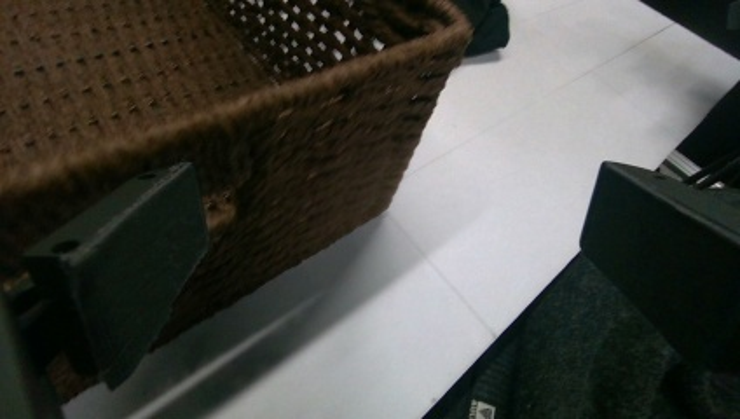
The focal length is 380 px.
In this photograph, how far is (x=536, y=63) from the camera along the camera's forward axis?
1.224ft

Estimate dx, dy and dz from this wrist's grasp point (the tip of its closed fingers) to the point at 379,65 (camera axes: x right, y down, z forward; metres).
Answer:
(-0.002, -0.038, 0.005)

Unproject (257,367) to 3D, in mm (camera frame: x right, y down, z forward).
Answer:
(-50, 70, 167)

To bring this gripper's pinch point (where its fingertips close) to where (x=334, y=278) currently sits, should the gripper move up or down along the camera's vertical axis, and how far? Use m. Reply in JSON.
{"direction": "down", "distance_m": 0.041}

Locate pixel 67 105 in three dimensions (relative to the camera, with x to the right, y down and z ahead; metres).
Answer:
(-0.172, -0.059, 0.214)

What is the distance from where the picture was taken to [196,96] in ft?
0.79

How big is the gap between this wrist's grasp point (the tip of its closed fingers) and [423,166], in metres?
0.16

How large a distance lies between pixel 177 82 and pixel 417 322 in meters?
0.21

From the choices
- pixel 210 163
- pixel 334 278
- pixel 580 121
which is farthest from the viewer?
pixel 580 121

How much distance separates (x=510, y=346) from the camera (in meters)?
0.25

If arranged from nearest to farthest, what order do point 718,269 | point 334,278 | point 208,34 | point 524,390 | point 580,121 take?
point 718,269 → point 334,278 → point 524,390 → point 208,34 → point 580,121

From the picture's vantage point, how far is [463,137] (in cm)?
28.6

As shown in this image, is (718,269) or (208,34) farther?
(208,34)

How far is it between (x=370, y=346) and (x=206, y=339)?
0.08 metres

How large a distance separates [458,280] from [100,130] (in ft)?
0.72

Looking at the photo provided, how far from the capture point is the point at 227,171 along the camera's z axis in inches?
3.92

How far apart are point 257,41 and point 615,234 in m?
0.25

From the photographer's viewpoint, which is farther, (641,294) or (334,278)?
(334,278)

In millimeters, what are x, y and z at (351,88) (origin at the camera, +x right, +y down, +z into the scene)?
(-5, -36, 111)

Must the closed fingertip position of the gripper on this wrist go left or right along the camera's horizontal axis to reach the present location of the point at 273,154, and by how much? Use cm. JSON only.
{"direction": "left", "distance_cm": 3.3}

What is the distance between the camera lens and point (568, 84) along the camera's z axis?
36.6 centimetres

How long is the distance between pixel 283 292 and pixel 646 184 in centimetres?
15.7

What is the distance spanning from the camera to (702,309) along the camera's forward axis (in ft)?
0.21

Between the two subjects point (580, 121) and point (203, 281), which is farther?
point (580, 121)

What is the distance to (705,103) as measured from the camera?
409 millimetres

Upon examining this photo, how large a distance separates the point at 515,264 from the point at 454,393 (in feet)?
0.29

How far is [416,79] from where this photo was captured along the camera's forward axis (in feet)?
0.44
